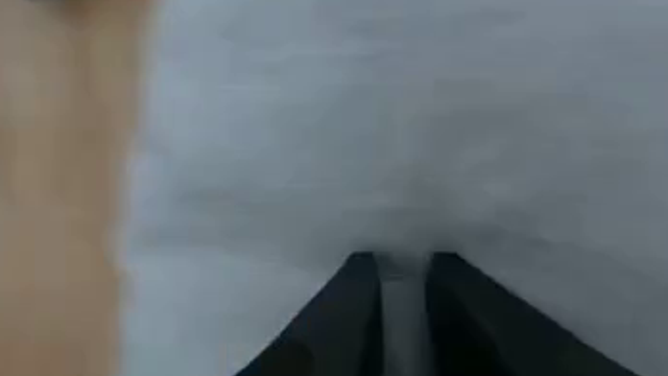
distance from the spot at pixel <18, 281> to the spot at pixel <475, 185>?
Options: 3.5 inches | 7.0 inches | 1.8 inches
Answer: 7.0 inches
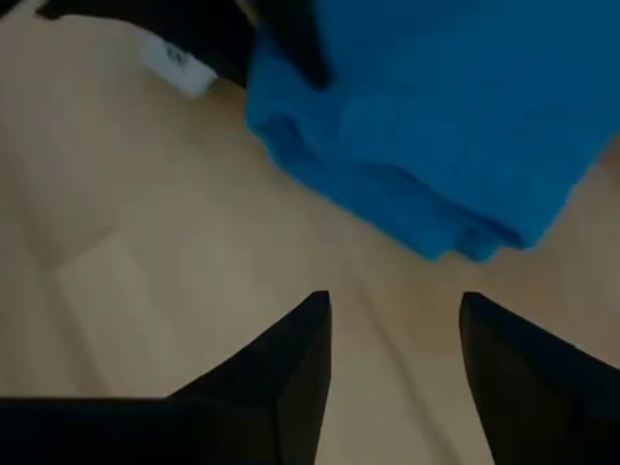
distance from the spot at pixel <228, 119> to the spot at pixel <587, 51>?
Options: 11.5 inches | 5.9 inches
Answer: 5.9 inches
